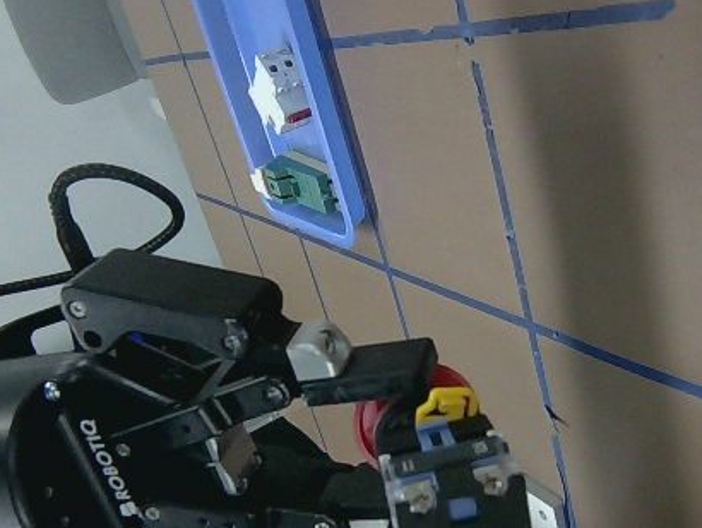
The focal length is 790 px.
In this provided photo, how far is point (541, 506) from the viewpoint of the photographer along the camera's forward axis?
2.433 feet

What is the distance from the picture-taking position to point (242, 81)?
3.256ft

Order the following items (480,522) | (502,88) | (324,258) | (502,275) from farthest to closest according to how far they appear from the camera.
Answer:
(324,258), (502,275), (502,88), (480,522)

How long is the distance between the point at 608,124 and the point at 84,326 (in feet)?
1.133

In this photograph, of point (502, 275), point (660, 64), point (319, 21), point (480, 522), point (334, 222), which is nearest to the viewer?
point (480, 522)

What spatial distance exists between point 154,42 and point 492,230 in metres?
0.857

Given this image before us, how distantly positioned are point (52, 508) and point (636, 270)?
1.264ft

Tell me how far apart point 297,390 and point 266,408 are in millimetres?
11

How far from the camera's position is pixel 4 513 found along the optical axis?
244 mm

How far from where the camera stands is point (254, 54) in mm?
937

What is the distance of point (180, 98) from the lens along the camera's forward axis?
131.2 centimetres

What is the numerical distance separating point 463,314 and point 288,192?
0.293 meters

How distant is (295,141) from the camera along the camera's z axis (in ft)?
3.080

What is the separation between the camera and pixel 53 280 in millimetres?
270

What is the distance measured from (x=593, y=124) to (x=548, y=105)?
0.040 meters

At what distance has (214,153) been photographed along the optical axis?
127.7 cm

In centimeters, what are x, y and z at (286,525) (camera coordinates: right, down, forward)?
(-2.1, 8.4, 25.1)

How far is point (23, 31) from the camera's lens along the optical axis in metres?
1.790

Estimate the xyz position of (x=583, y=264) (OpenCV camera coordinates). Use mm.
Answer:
(164, 0, 551)

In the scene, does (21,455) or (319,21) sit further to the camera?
(319,21)

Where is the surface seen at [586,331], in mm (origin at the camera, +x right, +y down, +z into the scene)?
(176, 50, 580)

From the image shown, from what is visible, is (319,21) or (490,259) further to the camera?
(319,21)
